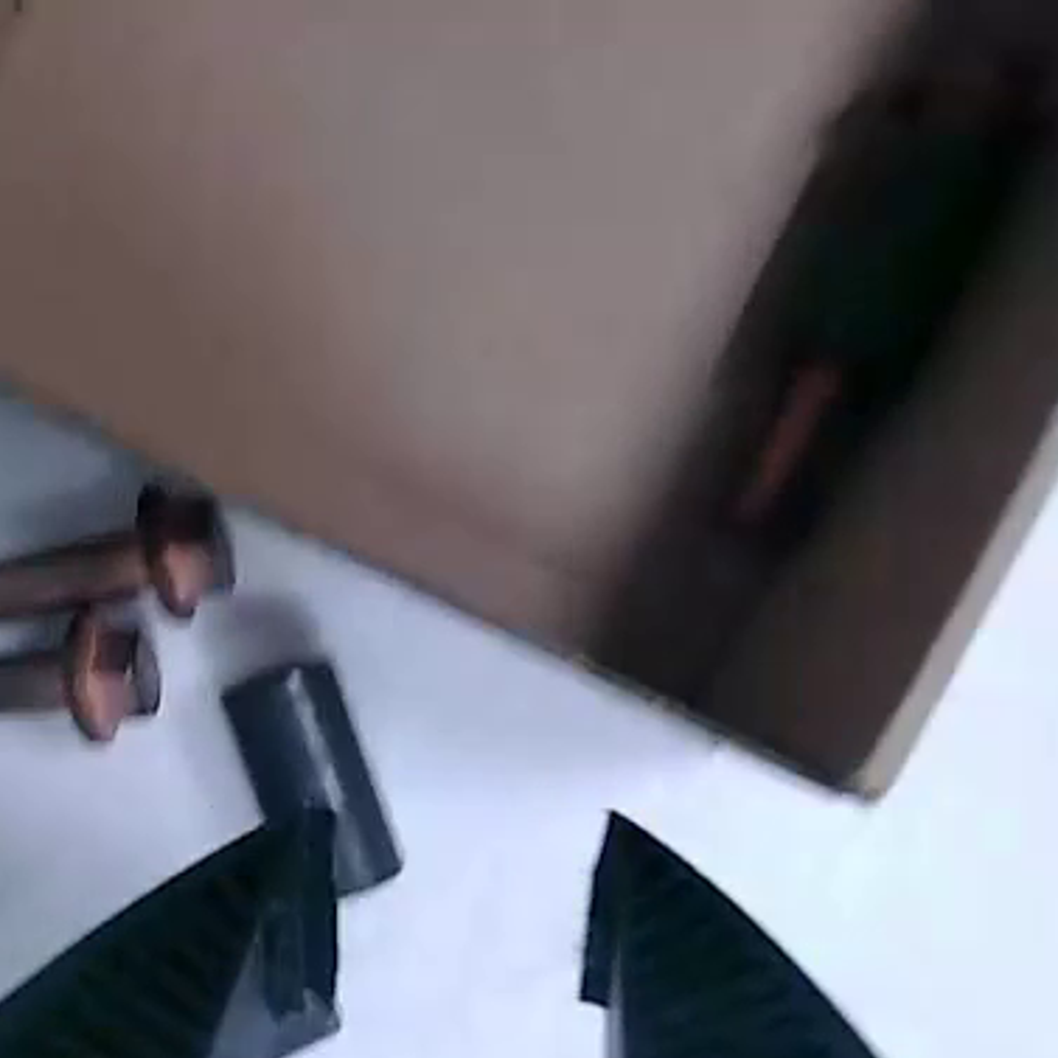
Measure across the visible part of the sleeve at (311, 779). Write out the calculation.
Physical size ≈ 3.4 cm
Edges: (272, 669), (352, 894)
Size in the image = √((352 − 272)² + (894 − 669)²) = 239 px
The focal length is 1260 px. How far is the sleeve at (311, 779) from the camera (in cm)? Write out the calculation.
Distance from the camera = focal length × physical size / size in the image = 1260 × 3.4 / 239 = 17.9 cm
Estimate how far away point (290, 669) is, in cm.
17.7
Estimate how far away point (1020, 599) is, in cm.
19.5
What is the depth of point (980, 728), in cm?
19.6
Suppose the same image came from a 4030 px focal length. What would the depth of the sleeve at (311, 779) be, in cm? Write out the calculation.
Distance from the camera = focal length × physical size / size in the image = 4030 × 3.4 / 239 = 57.3 cm
